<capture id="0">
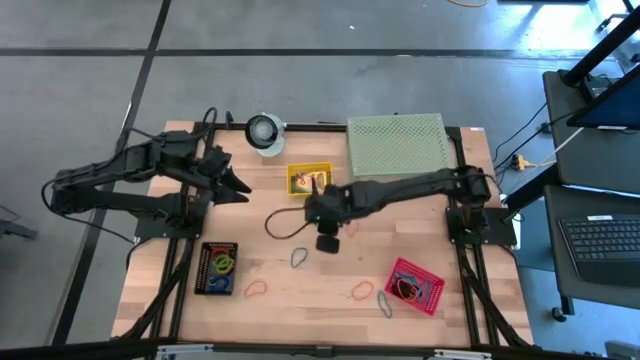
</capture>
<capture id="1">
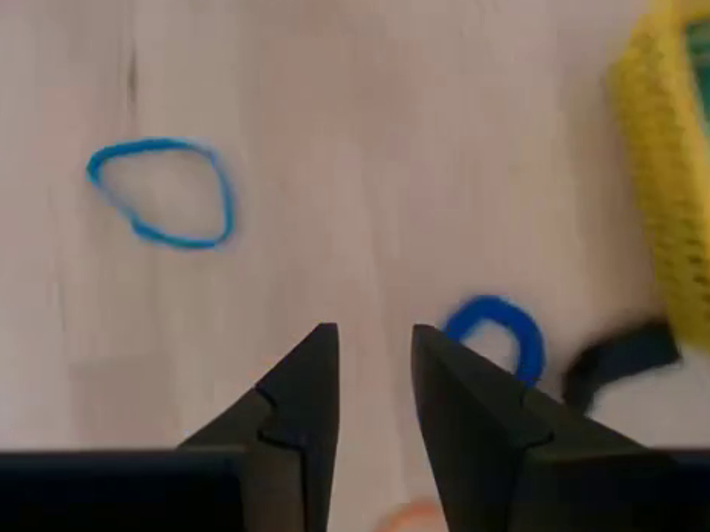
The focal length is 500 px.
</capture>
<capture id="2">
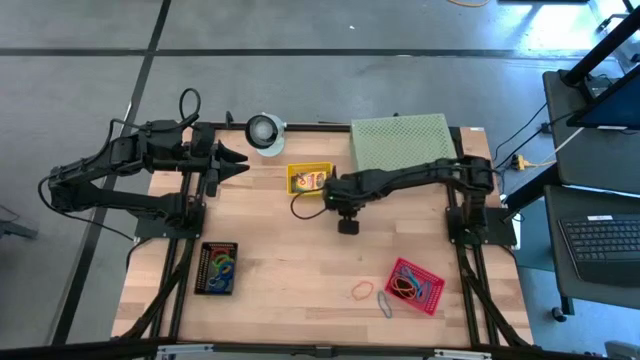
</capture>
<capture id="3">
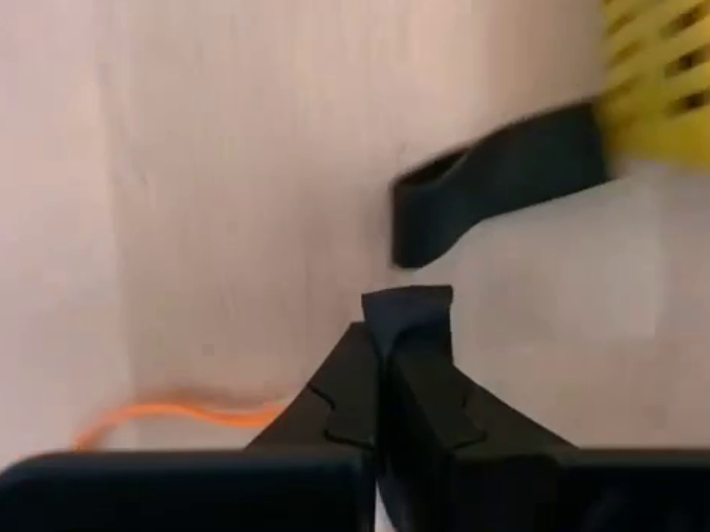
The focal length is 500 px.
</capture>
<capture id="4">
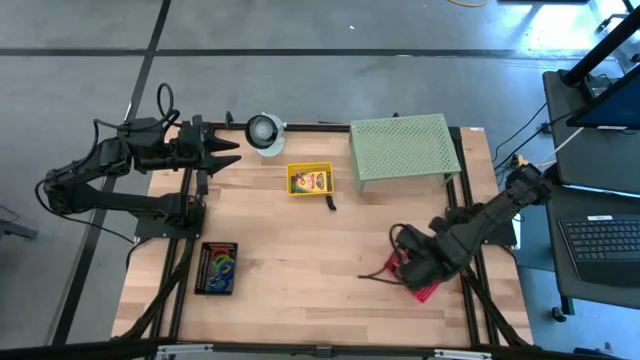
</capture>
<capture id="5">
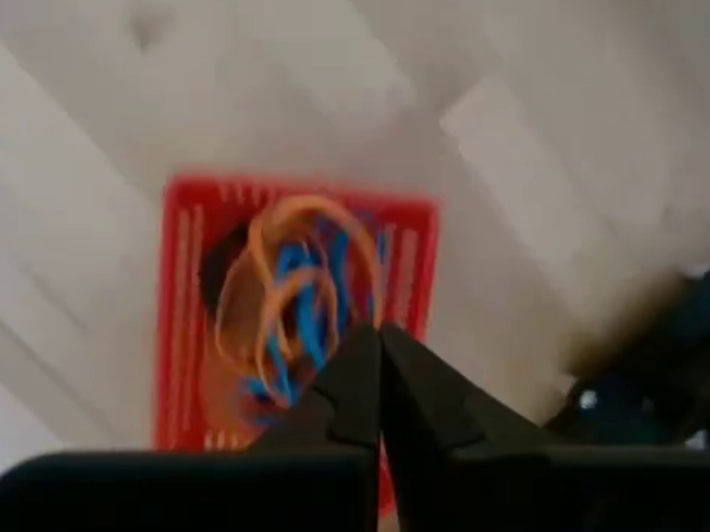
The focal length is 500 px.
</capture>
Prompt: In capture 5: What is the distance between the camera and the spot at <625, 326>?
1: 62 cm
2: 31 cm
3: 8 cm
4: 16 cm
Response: 2

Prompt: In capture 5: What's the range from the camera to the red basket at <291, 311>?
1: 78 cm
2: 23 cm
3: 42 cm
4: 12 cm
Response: 2

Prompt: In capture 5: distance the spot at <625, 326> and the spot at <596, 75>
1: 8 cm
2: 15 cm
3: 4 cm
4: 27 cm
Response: 2

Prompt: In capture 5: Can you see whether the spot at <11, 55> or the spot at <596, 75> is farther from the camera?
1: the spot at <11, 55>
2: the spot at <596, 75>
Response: 2

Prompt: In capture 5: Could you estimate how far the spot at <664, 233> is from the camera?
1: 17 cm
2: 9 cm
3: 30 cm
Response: 3

